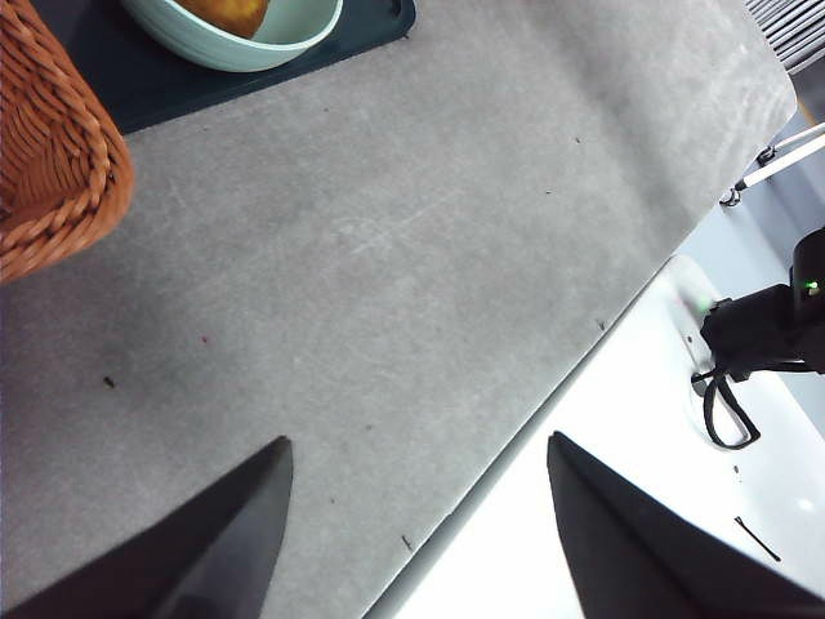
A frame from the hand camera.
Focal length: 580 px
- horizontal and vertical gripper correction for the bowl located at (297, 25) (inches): left: 2.8, then up: 4.1
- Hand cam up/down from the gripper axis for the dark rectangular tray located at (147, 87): up
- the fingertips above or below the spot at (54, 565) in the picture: above
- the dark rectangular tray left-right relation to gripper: left
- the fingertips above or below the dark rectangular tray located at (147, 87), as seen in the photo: below
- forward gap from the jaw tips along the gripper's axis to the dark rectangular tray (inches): 8.2
